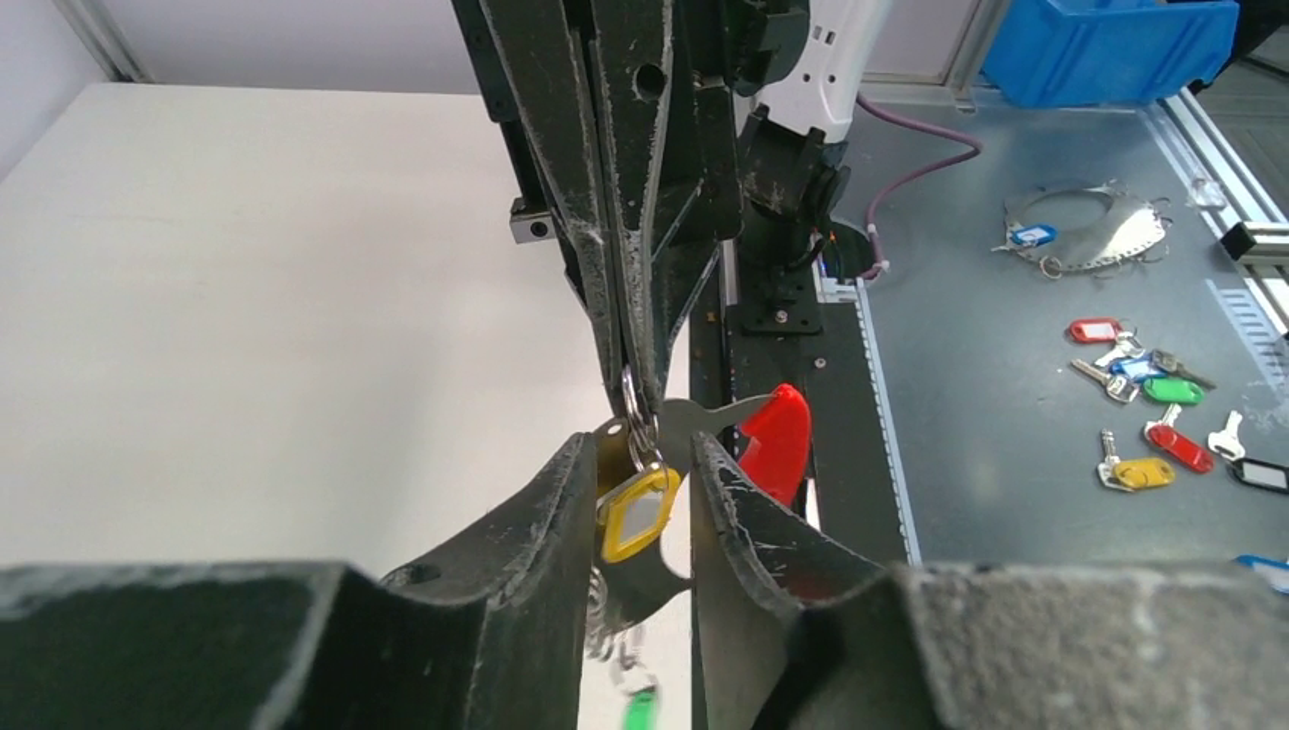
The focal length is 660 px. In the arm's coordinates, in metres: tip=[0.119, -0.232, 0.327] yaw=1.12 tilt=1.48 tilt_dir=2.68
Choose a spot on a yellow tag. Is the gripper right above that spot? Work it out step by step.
Yellow tag: at (633, 510)
Where the gripper would land: (640, 475)
Offset right in the image ≈ -0.002 m
Offset up in the image ≈ -0.005 m
Image right, in the arm's axes = (cos(yaw), sin(yaw)) = (cos(1.12), sin(1.12)) = (0.436, 0.900)
Image up, in the arm's axes = (-sin(yaw), cos(yaw)) = (-0.900, 0.436)
Move = offset right × image right + offset up × image up = -0.002 × (0.436, 0.900) + (-0.005) × (-0.900, 0.436) = (0.004, -0.004) m
Goal = tip + move = (0.119, -0.232) + (0.004, -0.004) = (0.123, -0.236) m
Distance to move = √(0.004² + (-0.004)²) = 0.006 m
Lined up (within 0.02 m)? 0.006 < 0.02, so yes
